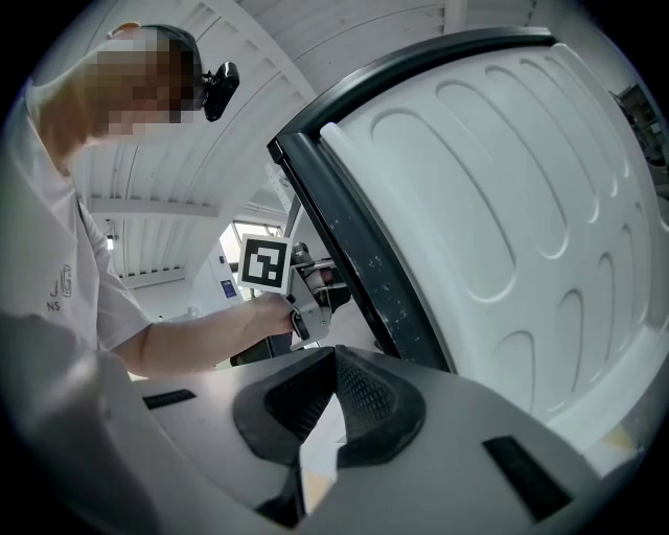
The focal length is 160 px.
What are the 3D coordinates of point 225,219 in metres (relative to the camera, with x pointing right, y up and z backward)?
(-1.578, 0.690, -1.944)

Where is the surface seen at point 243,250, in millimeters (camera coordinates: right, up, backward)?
(-108, 21, -169)

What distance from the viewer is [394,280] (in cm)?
8.7

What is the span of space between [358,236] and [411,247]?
0.03m

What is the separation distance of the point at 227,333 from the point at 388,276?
0.22 metres

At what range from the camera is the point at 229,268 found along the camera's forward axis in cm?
363.6

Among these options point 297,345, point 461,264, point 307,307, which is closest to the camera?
point 461,264

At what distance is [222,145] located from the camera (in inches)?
45.76

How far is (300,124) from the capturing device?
0.10 metres

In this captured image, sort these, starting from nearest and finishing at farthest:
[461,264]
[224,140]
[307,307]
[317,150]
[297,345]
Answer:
1. [461,264]
2. [317,150]
3. [307,307]
4. [297,345]
5. [224,140]

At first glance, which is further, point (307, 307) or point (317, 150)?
point (307, 307)

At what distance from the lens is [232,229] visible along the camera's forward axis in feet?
13.97

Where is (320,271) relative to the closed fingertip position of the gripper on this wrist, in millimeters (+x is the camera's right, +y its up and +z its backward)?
(-12, 49, -88)

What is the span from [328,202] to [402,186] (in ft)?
0.15

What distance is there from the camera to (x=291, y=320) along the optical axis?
0.21 m

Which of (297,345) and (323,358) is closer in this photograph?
(323,358)

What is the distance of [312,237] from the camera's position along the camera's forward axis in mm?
330

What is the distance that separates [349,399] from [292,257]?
0.16m

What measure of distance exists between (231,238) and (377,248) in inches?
202.34

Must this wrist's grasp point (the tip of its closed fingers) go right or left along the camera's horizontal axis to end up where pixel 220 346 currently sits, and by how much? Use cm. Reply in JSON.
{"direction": "left", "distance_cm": 15.8}

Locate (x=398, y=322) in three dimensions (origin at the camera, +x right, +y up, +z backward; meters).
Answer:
(0.038, -0.033, -0.089)

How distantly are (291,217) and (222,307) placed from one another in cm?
382.8

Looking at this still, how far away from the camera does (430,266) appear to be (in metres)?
0.08

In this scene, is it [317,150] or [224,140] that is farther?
[224,140]

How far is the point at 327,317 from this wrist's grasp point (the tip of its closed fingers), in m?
0.10

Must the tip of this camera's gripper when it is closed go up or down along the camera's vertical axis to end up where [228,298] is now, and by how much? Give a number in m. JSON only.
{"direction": "down", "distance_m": 0.662}

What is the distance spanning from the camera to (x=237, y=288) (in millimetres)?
3605
